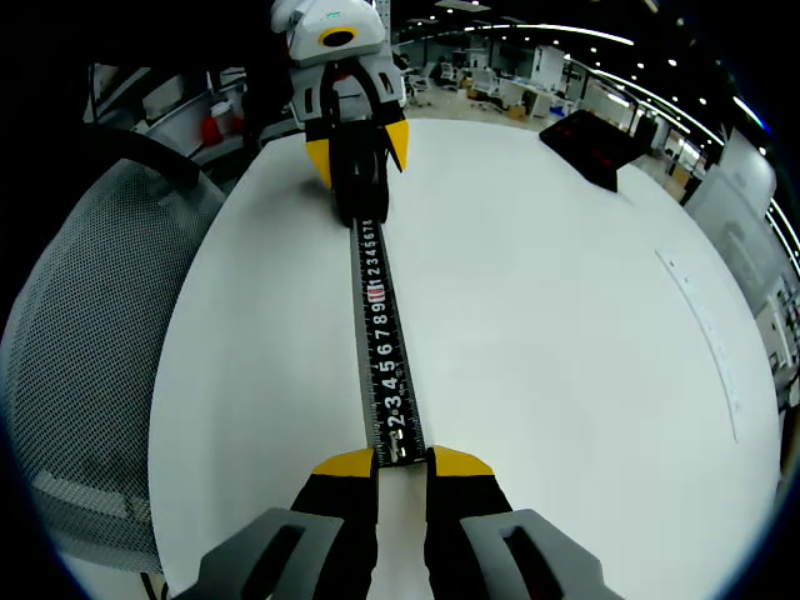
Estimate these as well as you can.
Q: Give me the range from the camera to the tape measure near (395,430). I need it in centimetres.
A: 12.1 cm.
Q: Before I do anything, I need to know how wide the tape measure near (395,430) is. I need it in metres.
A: Looks like 0.024 m.
